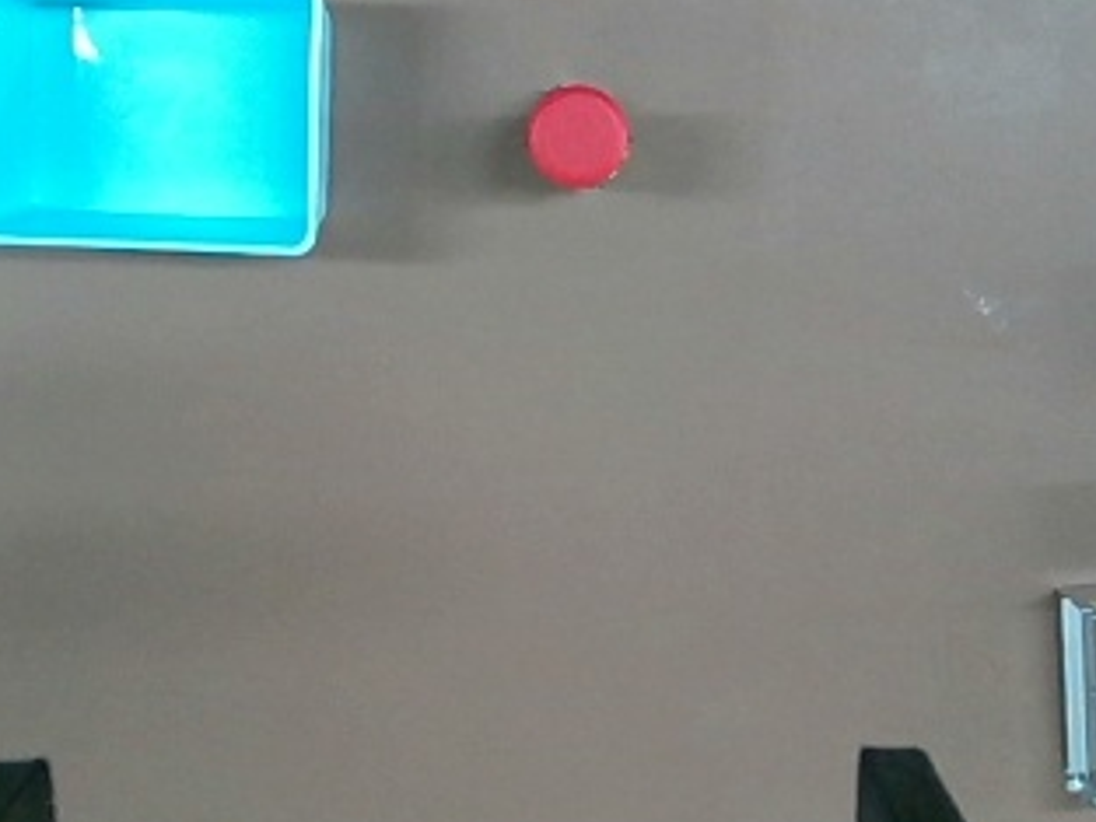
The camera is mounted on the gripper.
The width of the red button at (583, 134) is 0.040m.
